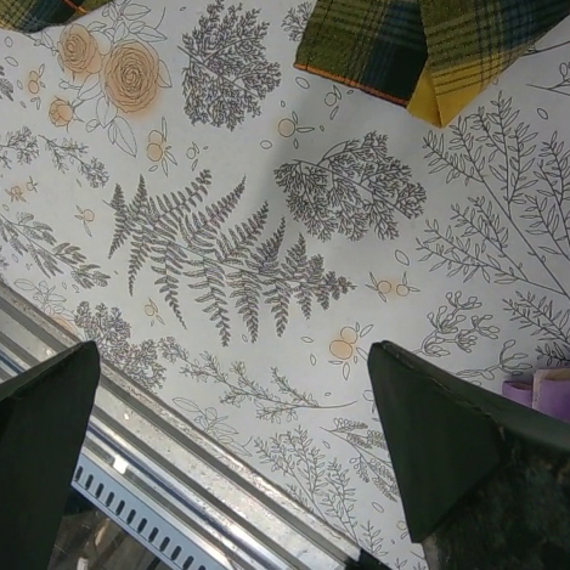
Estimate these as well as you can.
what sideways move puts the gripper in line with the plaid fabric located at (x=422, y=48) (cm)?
I'd say 7.9 cm to the right.
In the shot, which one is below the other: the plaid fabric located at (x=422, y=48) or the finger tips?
The finger tips appear below the plaid fabric located at (x=422, y=48) in the shot.
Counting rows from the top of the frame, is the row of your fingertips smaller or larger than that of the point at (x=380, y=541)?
The row number is smaller for the fingertips.
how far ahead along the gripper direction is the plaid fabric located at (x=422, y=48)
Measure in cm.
The plaid fabric located at (x=422, y=48): 12.3 cm.
